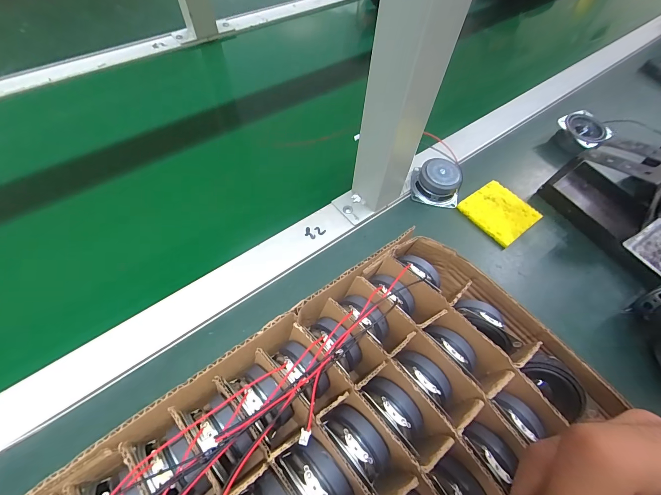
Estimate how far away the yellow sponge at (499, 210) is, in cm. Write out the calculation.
Edge pixels: (475, 192), (524, 233)
True size ≈ 7.0 cm
Size in the image = √((524 - 475)² + (233 - 192)²) = 64 px
Focal length ≈ 290 px
Depth = focal length × true size / size in the image = 290 × 7.0 / 64 = 31.7 cm
